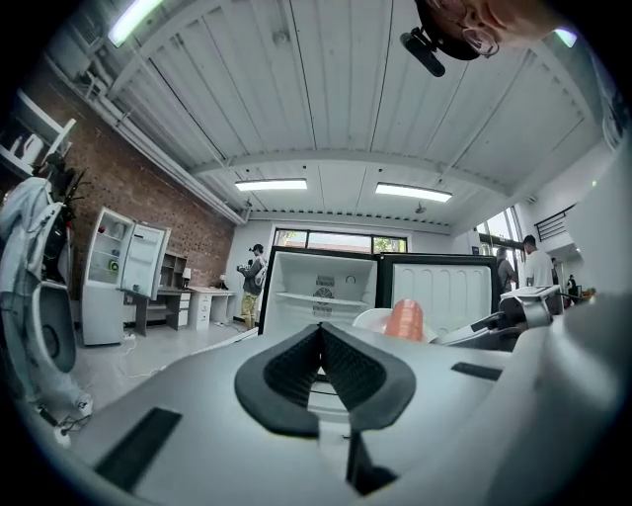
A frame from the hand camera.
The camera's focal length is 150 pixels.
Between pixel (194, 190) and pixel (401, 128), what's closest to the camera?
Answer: Pixel (401, 128).
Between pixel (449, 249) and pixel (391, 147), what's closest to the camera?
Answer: Pixel (391, 147).
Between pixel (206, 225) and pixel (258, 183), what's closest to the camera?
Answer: Pixel (258, 183).
